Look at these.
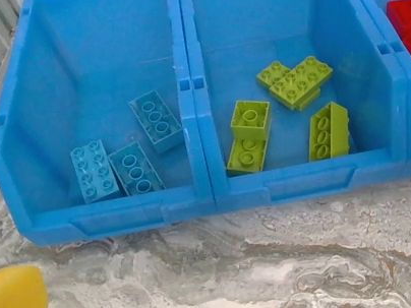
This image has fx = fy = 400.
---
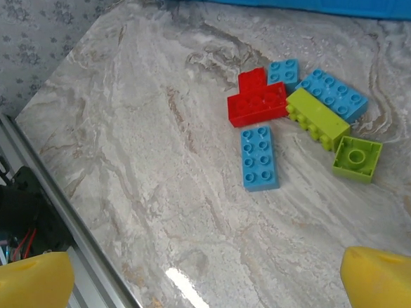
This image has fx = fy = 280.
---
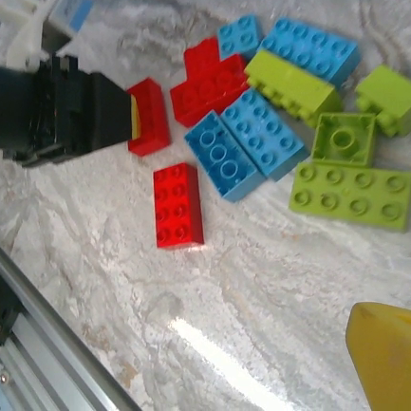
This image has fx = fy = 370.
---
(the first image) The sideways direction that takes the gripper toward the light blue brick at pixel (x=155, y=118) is left.
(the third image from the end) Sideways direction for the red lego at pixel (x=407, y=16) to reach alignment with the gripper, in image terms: left.
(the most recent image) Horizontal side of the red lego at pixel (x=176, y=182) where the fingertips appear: left
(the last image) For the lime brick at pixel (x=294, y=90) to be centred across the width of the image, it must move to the left.
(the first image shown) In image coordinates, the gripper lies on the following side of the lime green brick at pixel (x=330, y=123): left.
